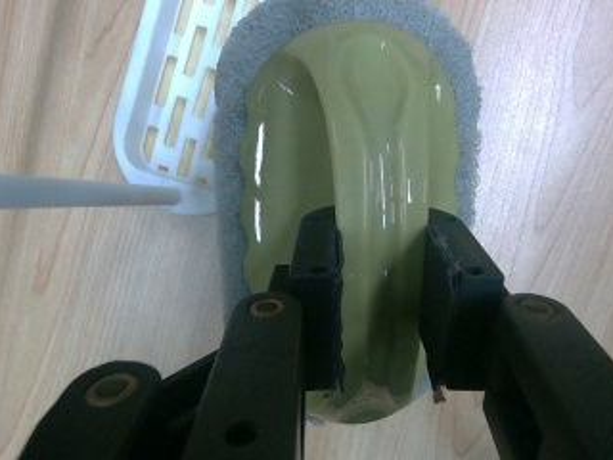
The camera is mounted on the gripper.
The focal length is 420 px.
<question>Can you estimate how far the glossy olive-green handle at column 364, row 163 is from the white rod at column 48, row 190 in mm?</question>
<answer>74</answer>
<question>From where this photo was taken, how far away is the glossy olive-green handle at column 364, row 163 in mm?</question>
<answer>92</answer>
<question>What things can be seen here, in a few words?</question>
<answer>Green scrubber with grey pad, white slotted plastic piece, pale rod, black gripper, wood-grain surface</answer>
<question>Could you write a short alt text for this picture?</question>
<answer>A black robotic gripper grasps the handle of a green scrubber on a wood-grain surface.</answer>
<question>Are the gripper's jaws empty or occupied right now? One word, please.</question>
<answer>Occupied</answer>
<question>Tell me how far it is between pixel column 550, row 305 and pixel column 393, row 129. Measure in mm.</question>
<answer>49</answer>
